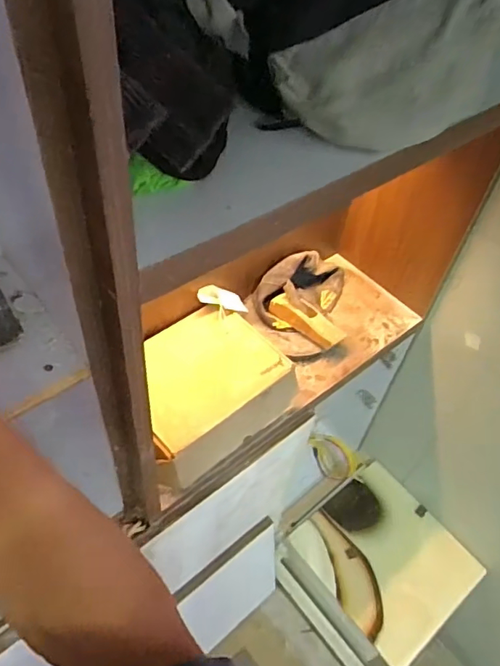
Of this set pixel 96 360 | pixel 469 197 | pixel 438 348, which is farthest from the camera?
pixel 438 348

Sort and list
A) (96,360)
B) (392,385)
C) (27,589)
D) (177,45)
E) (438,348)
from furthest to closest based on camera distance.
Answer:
(392,385)
(438,348)
(96,360)
(177,45)
(27,589)

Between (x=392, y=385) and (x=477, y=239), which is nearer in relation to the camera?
(x=477, y=239)

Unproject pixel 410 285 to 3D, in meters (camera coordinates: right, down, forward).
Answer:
(0.330, -0.097, 1.069)

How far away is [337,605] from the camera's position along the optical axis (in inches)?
53.66

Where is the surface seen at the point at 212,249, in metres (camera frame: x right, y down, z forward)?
(-0.033, -0.075, 0.467)

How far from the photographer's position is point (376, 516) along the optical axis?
1.438 meters

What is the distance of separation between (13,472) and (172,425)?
1.835 ft

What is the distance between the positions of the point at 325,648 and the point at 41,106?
1.451m

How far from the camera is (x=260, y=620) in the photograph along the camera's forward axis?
54.74 inches

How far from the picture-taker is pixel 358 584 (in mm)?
1287

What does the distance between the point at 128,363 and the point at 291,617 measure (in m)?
1.184

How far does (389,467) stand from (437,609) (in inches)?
14.35

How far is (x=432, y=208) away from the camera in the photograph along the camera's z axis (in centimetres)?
94.0

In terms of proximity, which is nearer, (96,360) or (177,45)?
(177,45)

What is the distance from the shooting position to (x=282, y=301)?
104.1 cm

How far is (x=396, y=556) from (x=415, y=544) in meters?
0.061

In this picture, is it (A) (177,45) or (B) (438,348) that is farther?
(B) (438,348)

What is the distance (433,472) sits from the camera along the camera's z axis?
1378mm

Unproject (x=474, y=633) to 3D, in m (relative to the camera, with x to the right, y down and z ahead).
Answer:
(0.685, 0.916, 1.611)

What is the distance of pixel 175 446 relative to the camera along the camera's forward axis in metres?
0.788

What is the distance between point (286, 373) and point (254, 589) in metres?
0.762

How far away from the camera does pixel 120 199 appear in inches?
13.90
